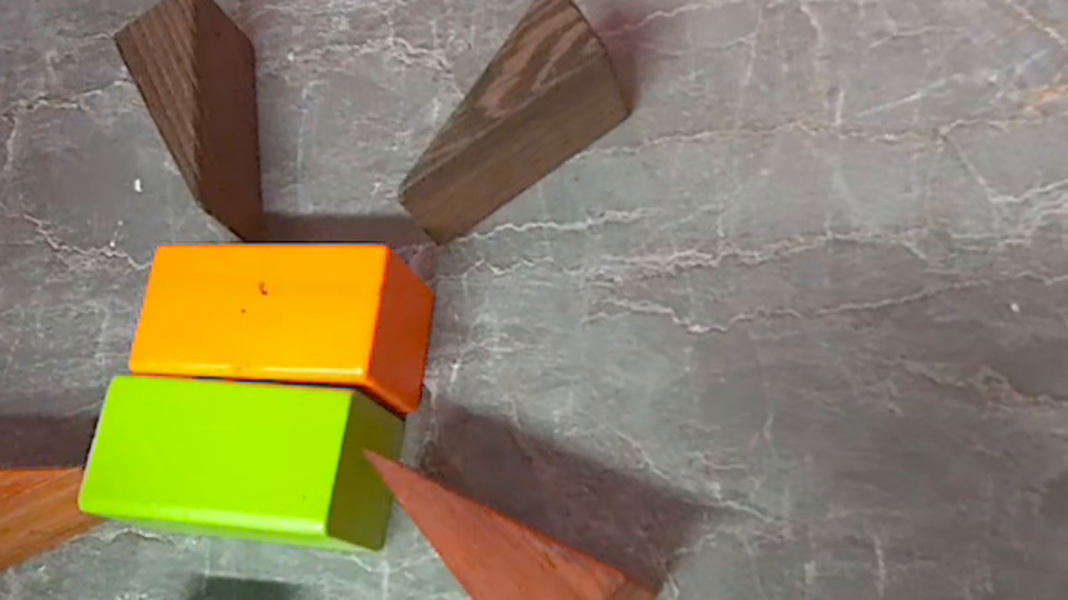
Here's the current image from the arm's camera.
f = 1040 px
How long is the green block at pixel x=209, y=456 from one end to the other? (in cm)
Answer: 6
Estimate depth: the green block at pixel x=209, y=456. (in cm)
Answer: 23
